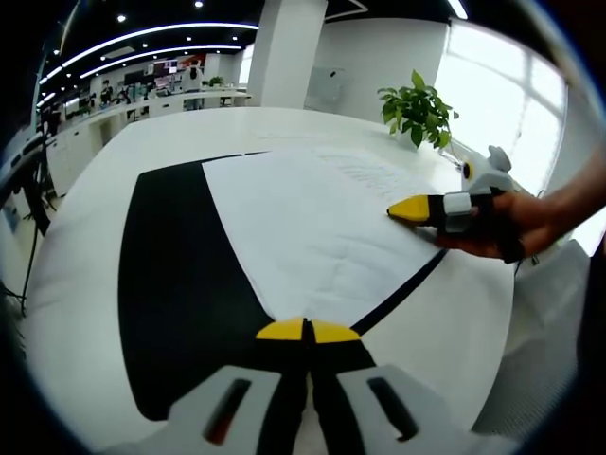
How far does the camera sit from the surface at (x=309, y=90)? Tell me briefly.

The camera is 120.9 inches from the surface at (x=309, y=90).

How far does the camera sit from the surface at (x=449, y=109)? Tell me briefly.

The camera is 24.1 inches from the surface at (x=449, y=109).

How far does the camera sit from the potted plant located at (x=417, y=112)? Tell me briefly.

The camera is 26.2 inches from the potted plant located at (x=417, y=112).

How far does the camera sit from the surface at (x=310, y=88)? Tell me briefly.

The camera is 119.8 inches from the surface at (x=310, y=88).

